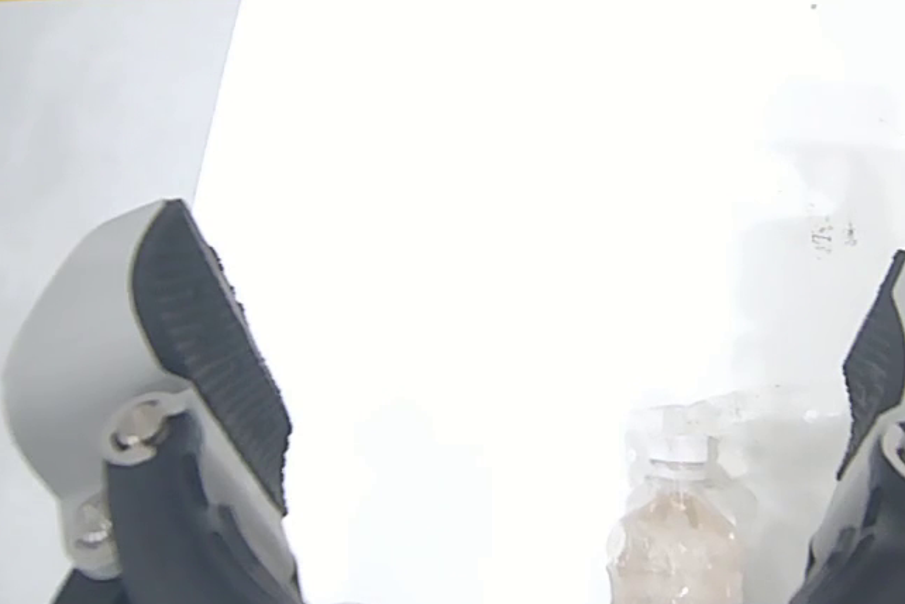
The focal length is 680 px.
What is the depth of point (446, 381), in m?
0.393
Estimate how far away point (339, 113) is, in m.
0.447
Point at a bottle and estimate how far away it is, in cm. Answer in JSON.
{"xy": [677, 552], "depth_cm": 32.1}
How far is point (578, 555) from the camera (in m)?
0.360
